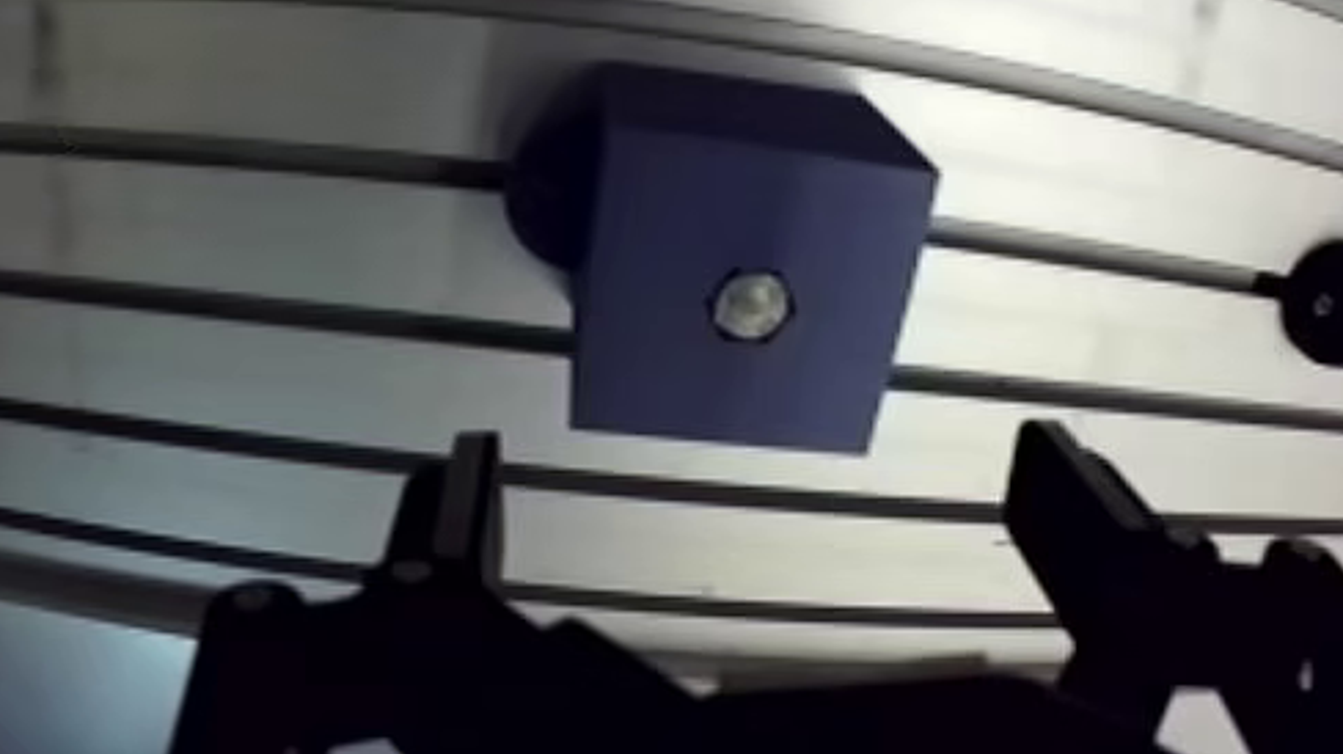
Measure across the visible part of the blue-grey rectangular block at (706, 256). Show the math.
Actual size ≈ 7.4 cm
Edge pixels: (587, 245), (911, 277)
Size in pixels = √((911 − 587)² + (277 − 245)²) = 326 px
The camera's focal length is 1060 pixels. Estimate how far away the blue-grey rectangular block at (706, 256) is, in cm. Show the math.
Distance from the camera = focal length × actual size ÷ size in pixels = 1060 × 7.4 ÷ 326 = 24.1 cm
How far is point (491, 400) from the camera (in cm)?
32.9
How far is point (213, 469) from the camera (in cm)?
34.2
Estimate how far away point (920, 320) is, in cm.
31.5
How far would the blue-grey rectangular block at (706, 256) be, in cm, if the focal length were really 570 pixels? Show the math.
Distance from the camera = focal length × actual size ÷ size in pixels = 570 × 7.4 ÷ 326 = 12.9 cm
